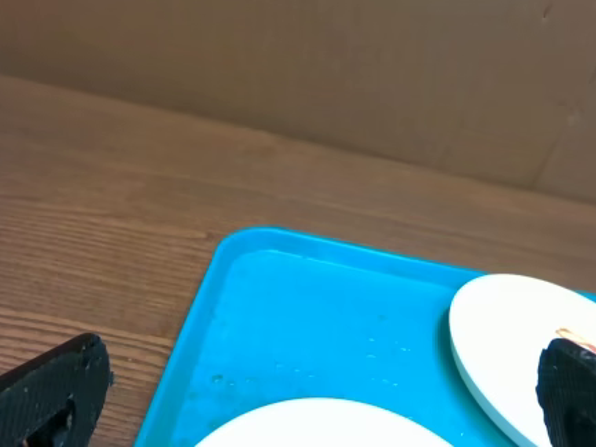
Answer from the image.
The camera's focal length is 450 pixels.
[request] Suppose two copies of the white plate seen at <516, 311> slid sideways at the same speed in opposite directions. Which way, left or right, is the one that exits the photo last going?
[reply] left
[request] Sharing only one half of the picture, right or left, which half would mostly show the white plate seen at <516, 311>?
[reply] right
